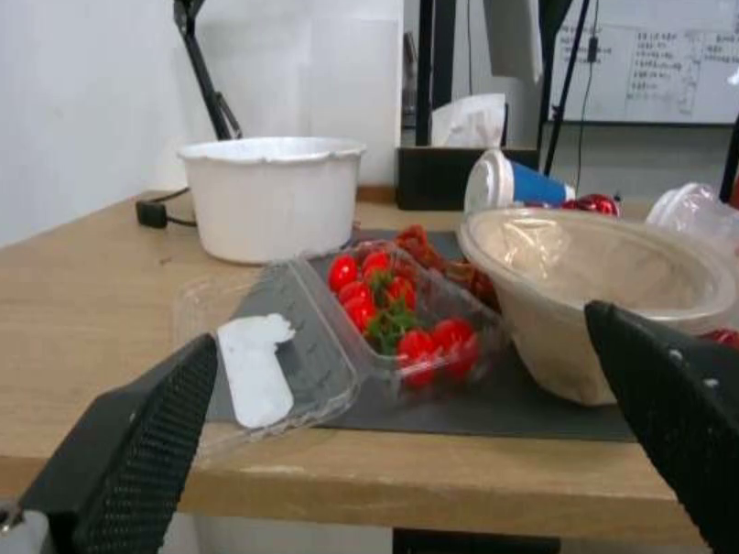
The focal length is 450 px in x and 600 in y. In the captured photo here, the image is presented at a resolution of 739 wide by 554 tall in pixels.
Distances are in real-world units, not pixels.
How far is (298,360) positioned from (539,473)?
0.516ft

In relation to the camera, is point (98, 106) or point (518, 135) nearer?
point (98, 106)

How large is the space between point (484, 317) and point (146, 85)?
0.789m

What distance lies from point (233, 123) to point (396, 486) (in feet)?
1.954

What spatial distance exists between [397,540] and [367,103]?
0.802 meters

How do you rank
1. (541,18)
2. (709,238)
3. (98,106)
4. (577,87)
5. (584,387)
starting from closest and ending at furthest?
(584,387) → (709,238) → (98,106) → (541,18) → (577,87)

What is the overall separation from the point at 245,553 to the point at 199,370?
1103 millimetres

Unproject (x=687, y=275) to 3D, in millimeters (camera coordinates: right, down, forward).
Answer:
(193, -1, 273)

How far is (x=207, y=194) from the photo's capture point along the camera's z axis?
1.594 feet

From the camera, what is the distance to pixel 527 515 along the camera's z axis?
0.221m

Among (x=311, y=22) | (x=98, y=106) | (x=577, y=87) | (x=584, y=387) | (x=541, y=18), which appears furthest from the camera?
(x=577, y=87)

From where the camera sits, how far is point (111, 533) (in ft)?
0.232

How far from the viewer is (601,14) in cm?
245.9

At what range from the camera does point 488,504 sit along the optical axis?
0.221 m

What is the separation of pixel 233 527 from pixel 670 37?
2834 millimetres

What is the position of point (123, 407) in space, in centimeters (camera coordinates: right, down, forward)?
(-4.7, 1.9, 8.3)

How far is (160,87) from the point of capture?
0.841 metres

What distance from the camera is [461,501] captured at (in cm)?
22.2

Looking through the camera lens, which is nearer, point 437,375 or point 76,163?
point 437,375

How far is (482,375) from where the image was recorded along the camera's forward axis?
292 millimetres

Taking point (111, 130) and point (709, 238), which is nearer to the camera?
point (709, 238)

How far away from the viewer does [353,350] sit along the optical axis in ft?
0.886

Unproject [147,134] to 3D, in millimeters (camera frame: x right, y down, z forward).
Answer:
(-427, -206, 863)
